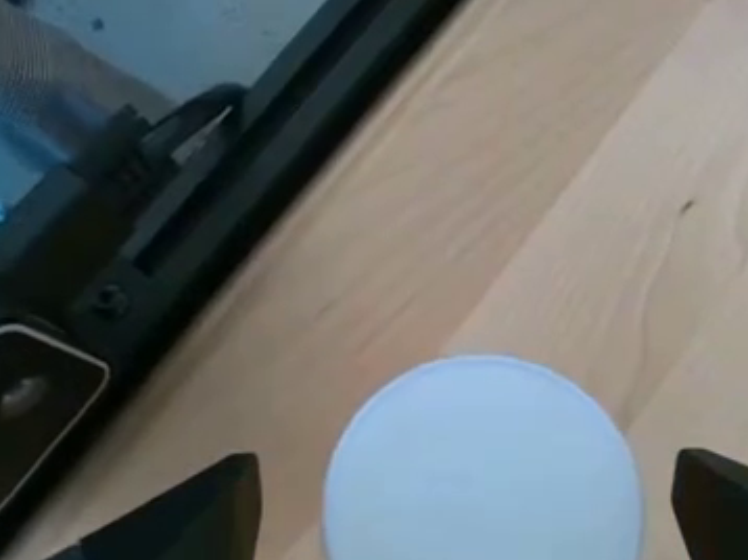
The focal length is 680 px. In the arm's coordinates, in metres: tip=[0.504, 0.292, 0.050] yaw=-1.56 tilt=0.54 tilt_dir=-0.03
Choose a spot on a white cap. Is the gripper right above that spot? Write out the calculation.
White cap: pixel (485, 510)
Going straight down, the gripper lands at: (480, 483)
Offset right in the image: about -0.001 m
Offset up in the image: about -0.004 m
Image right, in the arm's axes = (cos(yaw), sin(yaw)) = (cos(-1.56), sin(-1.56)) = (0.011, -1.000)
Image up, in the arm's axes = (-sin(yaw), cos(yaw)) = (1.000, 0.011)
Move = offset right * image right + offset up * image up = -0.001 * (0.011, -1.000) + (-0.004) * (1.000, 0.011) = (-0.004, 0.001) m
Goal = tip + move = (0.504, 0.292) + (-0.004, 0.001) = (0.500, 0.293) m
Length of the move = sqrt((-0.004)^2 + 0.001^2) = 0.004 m
Lined up (within 0.02 m)? 0.004 < 0.02, so yes
